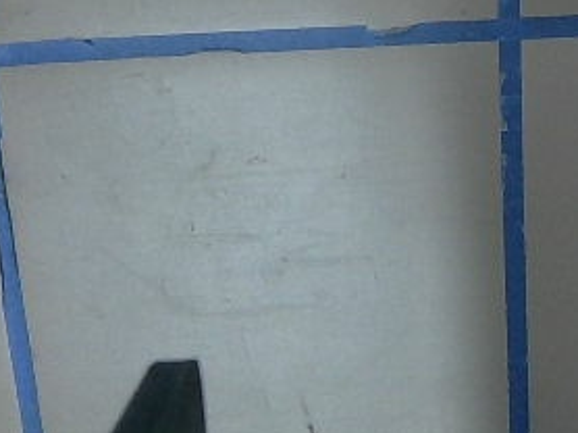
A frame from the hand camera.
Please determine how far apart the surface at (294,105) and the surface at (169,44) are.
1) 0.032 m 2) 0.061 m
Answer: 2
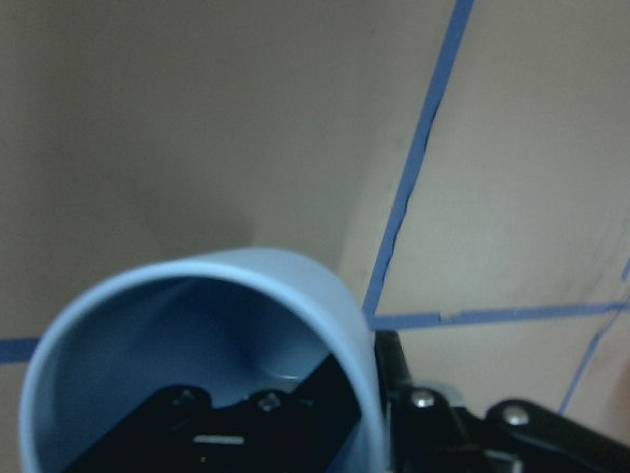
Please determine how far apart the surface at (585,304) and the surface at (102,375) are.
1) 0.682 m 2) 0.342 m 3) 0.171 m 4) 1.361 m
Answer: 2
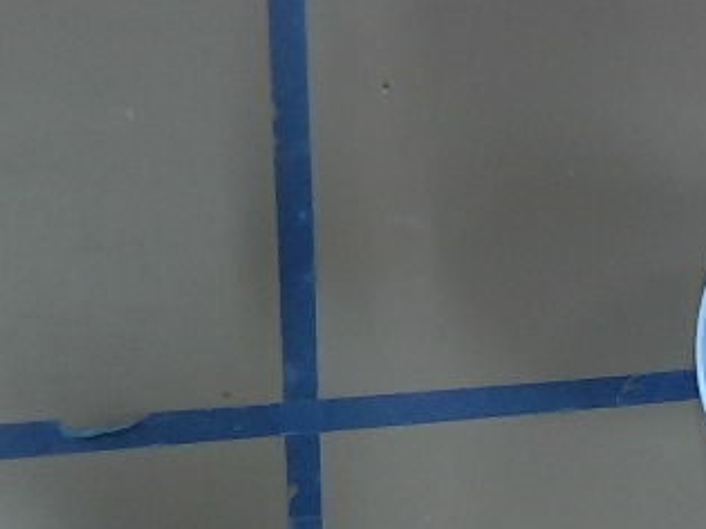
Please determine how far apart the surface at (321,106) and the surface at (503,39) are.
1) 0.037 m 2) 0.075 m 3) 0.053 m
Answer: 3
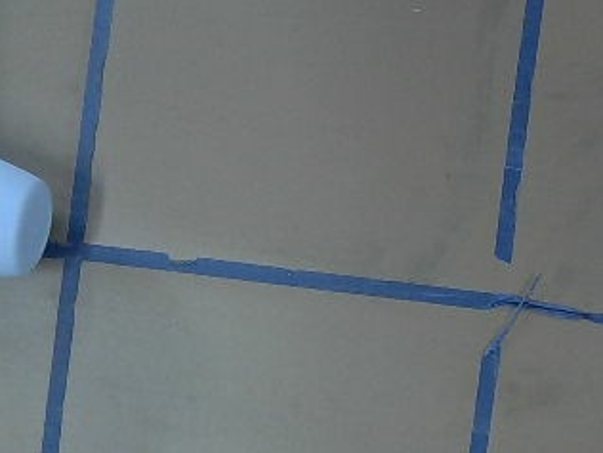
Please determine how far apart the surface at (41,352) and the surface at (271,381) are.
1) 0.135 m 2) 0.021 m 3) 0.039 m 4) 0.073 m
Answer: 1
